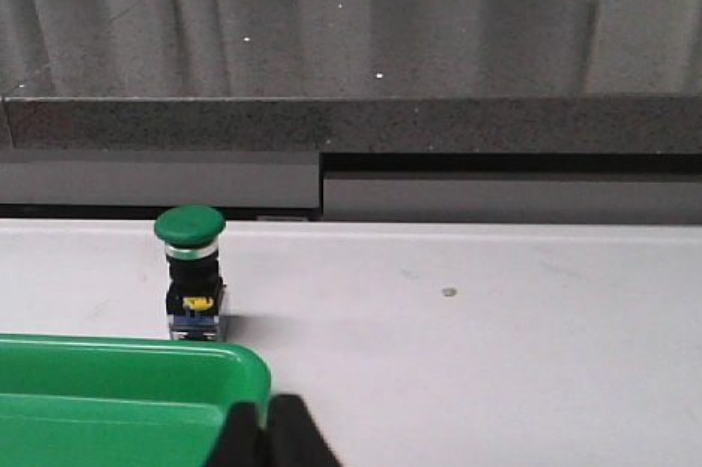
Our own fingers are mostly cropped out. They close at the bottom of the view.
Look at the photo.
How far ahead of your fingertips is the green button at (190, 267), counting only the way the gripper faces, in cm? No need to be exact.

27 centimetres

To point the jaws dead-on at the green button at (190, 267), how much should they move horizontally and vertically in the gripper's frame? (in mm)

41 millimetres left, 74 millimetres down

